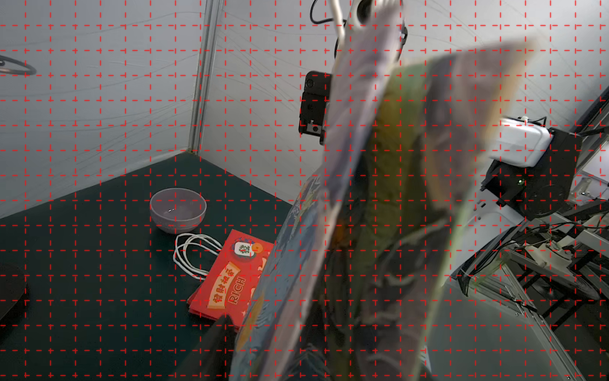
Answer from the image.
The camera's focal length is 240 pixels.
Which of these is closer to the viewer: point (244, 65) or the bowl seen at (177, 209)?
the bowl seen at (177, 209)
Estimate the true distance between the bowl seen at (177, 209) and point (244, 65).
18.4 inches
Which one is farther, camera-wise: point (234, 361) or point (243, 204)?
point (243, 204)
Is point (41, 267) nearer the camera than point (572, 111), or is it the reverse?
point (41, 267)
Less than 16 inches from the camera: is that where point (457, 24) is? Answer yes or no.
no
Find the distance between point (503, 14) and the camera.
22.1 inches
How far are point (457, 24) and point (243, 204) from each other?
27.6 inches
